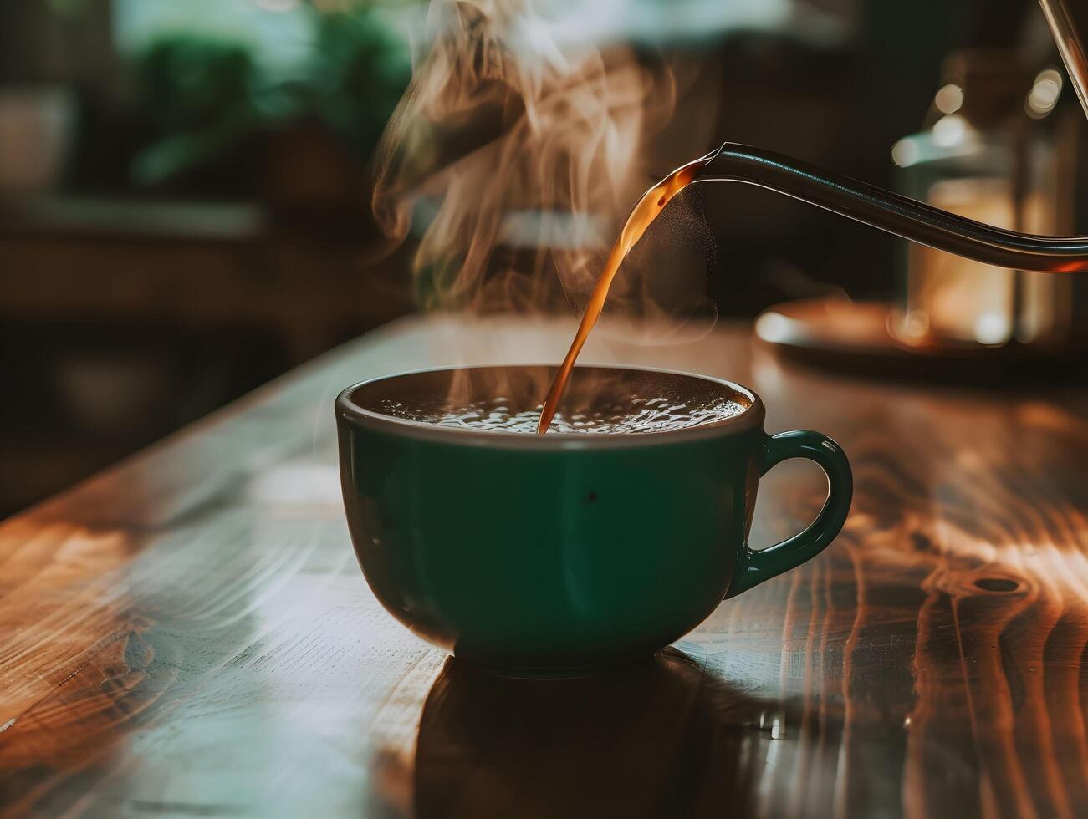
Could you tell me how far apart the cup handle @ (x=824, y=521) and the green ceramic cup @ (x=563, y=523) really are? In inches, please. A rough figure will do. Return JSON. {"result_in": 3}
What width must the gripper clear to close on the cup handle @ (x=824, y=521)? In inches, please. A rough figure will do. Return JSON. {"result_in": 1}
how long the green ceramic cup @ (x=563, y=523) in real life
In inches, please. A rough figure will do. Return JSON. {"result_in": 4}
real length of the cup handle @ (x=824, y=521)? In inches, please. A rough figure will do. Return JSON. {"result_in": 2}
